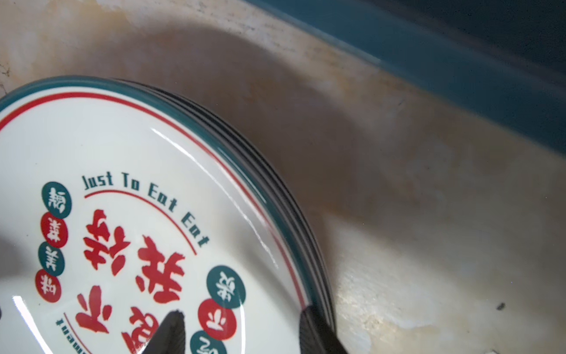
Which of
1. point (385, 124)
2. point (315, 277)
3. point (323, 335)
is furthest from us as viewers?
point (385, 124)

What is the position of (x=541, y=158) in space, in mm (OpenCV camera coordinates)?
(90, -7, 117)

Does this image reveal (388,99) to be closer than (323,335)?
No

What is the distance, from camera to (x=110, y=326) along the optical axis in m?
0.144

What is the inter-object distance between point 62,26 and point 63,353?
6.70 inches

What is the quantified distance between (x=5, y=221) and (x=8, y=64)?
91 mm

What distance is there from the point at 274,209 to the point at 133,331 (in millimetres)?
104

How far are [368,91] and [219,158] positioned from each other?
0.067 meters

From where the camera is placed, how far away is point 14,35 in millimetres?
149

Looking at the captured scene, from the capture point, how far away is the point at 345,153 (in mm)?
129

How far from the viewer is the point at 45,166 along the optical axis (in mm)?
124

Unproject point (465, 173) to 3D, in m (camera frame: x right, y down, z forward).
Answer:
(0.068, -0.002, 0.123)

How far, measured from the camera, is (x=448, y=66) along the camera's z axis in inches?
2.01

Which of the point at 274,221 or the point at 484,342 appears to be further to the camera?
the point at 484,342

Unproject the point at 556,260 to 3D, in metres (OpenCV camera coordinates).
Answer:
(0.098, 0.028, 0.124)

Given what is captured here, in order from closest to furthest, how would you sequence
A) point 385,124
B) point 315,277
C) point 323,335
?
point 323,335 → point 315,277 → point 385,124

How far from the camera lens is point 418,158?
0.124 m

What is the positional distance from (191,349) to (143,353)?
0.071 meters

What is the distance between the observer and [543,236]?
123 millimetres

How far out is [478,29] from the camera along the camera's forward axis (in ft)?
0.354

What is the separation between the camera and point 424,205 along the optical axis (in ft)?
0.420
